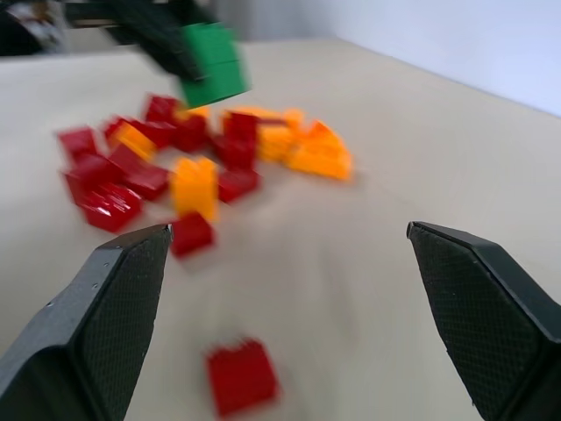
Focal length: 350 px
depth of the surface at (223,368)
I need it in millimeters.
That's 162 millimeters.
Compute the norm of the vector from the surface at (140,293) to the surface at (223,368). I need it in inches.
Roughly 4.0 inches in a straight line.
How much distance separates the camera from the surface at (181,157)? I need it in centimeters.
Approximately 35.1 centimeters.
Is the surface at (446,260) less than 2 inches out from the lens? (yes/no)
no
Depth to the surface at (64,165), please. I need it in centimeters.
I'd say 33.8 centimeters.
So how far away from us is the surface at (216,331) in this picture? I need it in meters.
It's roughly 0.195 meters from the lens.
